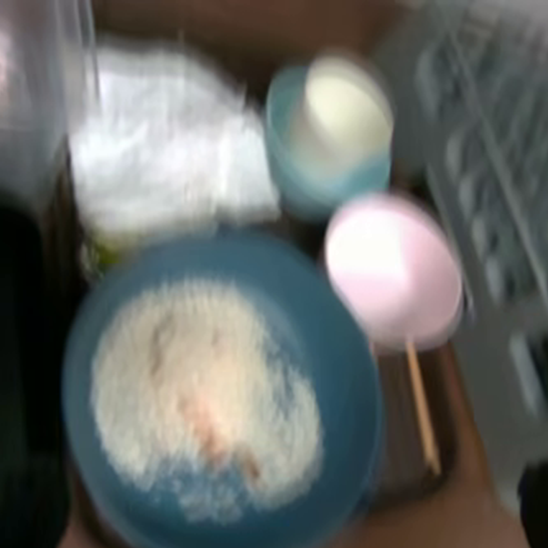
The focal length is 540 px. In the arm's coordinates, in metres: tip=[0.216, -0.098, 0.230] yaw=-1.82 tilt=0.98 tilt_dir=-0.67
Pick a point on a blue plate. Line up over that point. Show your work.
Blue plate: pixel (269, 540)
Going straight down, the gripper lands at: (54, 509)
Gap right in the picture ≈ 0.120 m
Gap up in the picture ≈ -0.015 m
Picture right, in the arm's axes = (cos(yaw), sin(yaw)) = (cos(-1.82), sin(-1.82)) = (-0.247, -0.969)
Picture up, in the arm's axes = (-sin(yaw), cos(yaw)) = (0.969, -0.247)
Move = gap right × picture right + gap up × picture up = 0.120 × (-0.247, -0.969) + (-0.015) × (0.969, -0.247) = (-0.044, -0.113) m
Goal = tip + move = (0.216, -0.098) + (-0.044, -0.113) = (0.172, -0.211) m
Length of the move = √((-0.044)² + (-0.113)²) = 0.121 m
Already lined up (within 0.02 m)? 0.121 ≥ 0.02, so no
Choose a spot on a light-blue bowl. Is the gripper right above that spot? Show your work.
Light-blue bowl: pixel (313, 198)
Going straight down, the gripper lands at: (54, 509)
Gap right in the picture ≈ 0.146 m
Gap up in the picture ≈ 0.229 m
Picture right, in the arm's axes = (cos(yaw), sin(yaw)) = (cos(-1.82), sin(-1.82)) = (-0.247, -0.969)
Picture up, in the arm's axes = (-sin(yaw), cos(yaw)) = (0.969, -0.247)
Move = gap right × picture right + gap up × picture up = 0.146 × (-0.247, -0.969) + 0.229 × (0.969, -0.247) = (0.186, -0.198) m
Goal = tip + move = (0.216, -0.098) + (0.186, -0.198) = (0.402, -0.296) m
Length of the move = √(0.186² + (-0.198)²) = 0.272 m
Lined up (within 0.02 m)? 0.272 ≥ 0.02, so no
